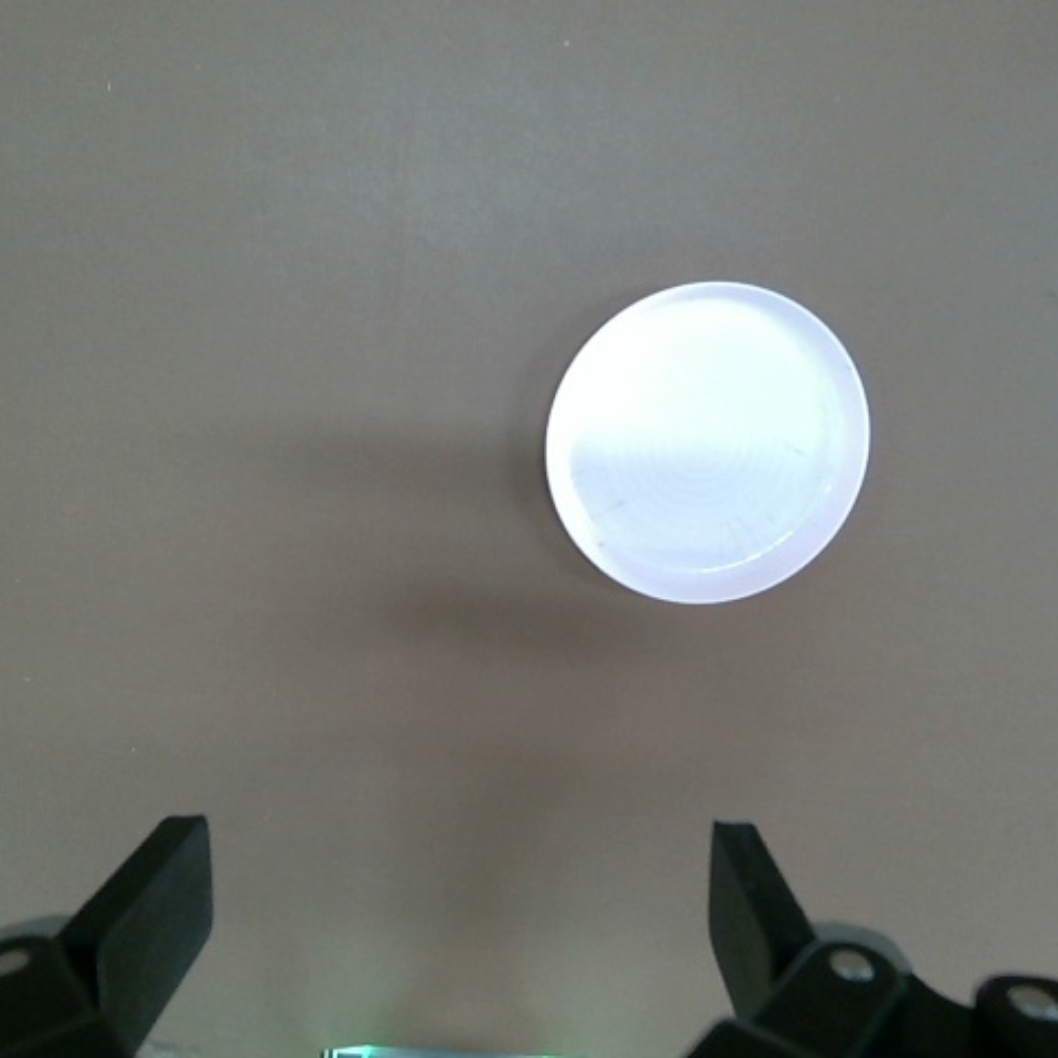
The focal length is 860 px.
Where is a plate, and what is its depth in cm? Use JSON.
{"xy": [708, 419], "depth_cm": 49.7}
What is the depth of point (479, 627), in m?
0.532
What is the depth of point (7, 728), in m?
0.542
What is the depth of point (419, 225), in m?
0.467
